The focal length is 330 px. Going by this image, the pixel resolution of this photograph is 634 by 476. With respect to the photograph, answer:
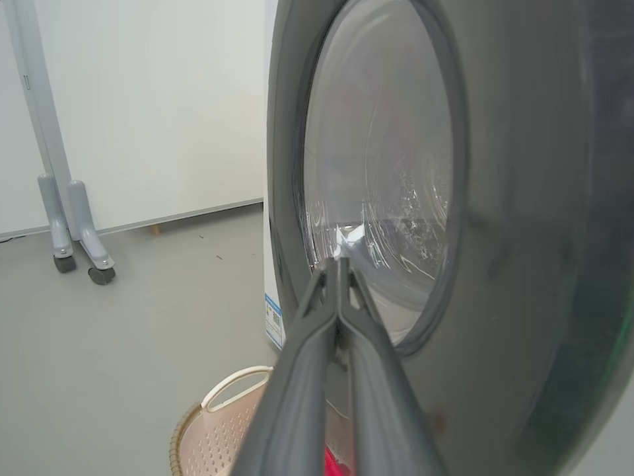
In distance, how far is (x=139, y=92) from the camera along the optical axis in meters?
0.975

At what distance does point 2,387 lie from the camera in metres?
0.548

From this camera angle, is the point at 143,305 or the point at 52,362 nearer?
the point at 52,362

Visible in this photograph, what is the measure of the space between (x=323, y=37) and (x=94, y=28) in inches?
33.41

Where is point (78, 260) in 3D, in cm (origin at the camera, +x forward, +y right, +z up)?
(94.0, -69.8, -6.4)

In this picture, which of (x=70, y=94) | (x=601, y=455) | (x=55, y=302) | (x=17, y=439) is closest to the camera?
(x=601, y=455)

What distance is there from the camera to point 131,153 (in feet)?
3.331

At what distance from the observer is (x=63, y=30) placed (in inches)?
32.58

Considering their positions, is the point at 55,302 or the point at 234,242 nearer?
the point at 55,302

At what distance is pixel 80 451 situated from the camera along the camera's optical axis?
465 mm

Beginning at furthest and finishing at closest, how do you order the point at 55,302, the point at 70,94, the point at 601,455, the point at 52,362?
the point at 70,94
the point at 55,302
the point at 52,362
the point at 601,455

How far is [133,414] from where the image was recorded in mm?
530

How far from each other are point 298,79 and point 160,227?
0.983 m

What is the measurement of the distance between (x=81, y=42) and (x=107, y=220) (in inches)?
19.19

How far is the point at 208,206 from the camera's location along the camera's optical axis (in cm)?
125.2

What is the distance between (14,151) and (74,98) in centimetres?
21.6

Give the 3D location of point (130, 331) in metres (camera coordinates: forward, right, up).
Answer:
(0.710, -0.418, -0.207)

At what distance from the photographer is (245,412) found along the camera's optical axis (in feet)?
1.498

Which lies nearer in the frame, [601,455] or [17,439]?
[601,455]

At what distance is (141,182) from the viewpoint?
1.068m

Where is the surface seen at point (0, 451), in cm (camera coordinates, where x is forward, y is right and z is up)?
(44.8, -48.3, -32.2)

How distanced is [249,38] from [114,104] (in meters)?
0.494

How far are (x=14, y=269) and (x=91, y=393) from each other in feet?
1.871
